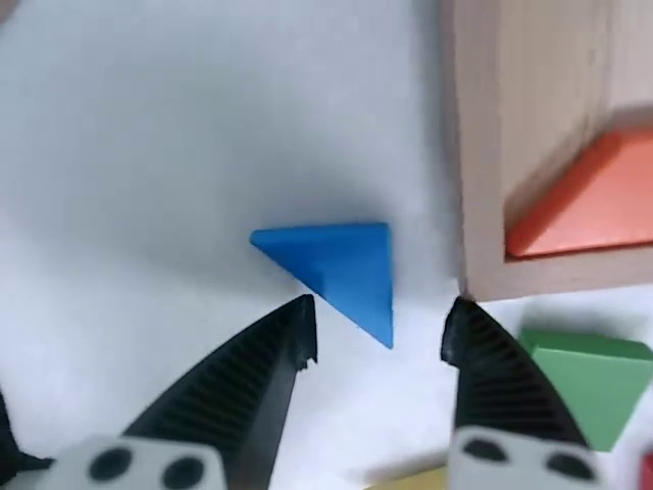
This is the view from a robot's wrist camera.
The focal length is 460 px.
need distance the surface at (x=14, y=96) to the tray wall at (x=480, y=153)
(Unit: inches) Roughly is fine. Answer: approximately 4 in
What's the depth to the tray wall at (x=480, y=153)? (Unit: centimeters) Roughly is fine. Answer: approximately 10 cm
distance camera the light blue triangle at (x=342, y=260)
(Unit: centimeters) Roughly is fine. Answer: approximately 12 cm
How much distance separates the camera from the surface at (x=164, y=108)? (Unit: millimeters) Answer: approximately 104 mm
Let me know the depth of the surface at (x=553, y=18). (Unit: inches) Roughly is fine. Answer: approximately 4 in
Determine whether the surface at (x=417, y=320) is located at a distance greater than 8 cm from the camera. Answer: yes
